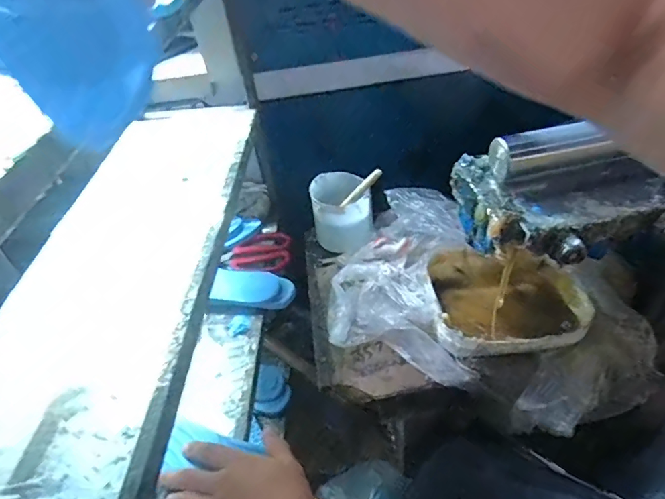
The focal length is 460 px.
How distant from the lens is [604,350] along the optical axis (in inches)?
20.38

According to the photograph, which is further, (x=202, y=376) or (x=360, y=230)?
(x=360, y=230)

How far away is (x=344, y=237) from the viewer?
71.4 centimetres

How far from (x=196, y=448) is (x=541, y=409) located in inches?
15.25

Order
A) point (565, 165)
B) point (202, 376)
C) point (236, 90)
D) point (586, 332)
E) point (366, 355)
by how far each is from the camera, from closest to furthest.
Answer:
point (565, 165), point (586, 332), point (202, 376), point (366, 355), point (236, 90)

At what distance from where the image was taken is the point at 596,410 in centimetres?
53.1

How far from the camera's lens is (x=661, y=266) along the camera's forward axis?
49.4cm

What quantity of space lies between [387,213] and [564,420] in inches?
13.98

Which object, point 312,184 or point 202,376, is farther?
point 312,184

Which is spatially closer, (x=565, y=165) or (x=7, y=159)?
(x=7, y=159)

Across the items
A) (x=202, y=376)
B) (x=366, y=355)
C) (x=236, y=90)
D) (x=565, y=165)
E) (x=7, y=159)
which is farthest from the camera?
(x=236, y=90)

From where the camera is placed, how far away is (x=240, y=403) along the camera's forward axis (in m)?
0.549

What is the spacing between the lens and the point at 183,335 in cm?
38.5

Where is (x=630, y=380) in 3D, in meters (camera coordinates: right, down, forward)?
(0.342, 0.150, 0.526)

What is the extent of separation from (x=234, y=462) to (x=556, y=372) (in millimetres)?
366

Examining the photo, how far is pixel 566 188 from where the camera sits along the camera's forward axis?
429 millimetres

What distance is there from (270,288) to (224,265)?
10.4 centimetres

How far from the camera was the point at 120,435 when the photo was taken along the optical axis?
0.325 m

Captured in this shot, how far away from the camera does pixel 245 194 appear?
805 millimetres

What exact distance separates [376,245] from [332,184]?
0.460ft

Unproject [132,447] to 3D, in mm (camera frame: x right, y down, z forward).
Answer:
(-138, 136, 316)

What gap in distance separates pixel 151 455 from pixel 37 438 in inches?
3.74

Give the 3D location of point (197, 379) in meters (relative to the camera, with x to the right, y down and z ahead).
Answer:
(-0.174, 0.167, 0.592)
